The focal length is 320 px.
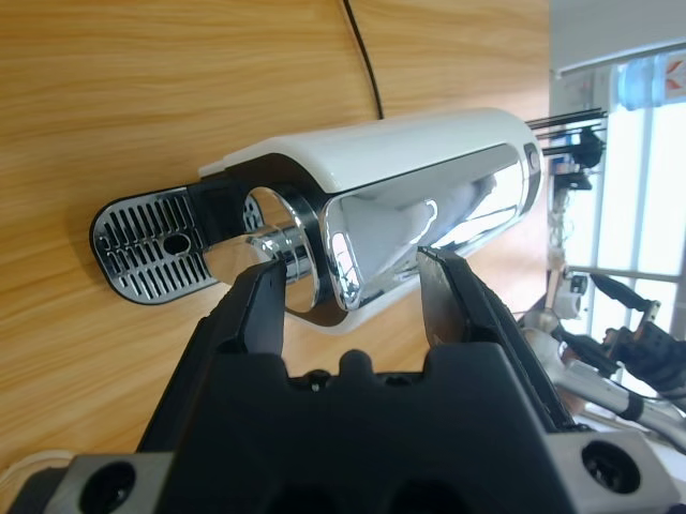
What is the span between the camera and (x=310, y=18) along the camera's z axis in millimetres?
328

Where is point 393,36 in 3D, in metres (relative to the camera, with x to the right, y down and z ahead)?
(0.057, -0.311, 0.408)

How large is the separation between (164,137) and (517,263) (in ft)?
2.530

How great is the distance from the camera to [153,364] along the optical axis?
282 millimetres

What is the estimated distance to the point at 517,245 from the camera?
0.764 m

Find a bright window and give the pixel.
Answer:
[643,193]

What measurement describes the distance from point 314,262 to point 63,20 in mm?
253

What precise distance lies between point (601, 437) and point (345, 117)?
396 mm

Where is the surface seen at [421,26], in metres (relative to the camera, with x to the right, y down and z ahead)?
(0.100, -0.350, 0.439)

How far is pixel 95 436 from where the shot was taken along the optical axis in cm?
26.0

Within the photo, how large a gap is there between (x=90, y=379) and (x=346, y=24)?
43.5 centimetres

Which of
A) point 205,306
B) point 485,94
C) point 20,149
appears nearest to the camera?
point 20,149

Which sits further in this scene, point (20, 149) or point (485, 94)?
point (485, 94)

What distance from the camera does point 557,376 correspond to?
54.3 centimetres

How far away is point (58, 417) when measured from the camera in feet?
0.793

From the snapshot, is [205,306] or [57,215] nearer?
[57,215]

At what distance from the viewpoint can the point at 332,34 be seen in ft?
1.143

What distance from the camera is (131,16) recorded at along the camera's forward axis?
0.232 metres
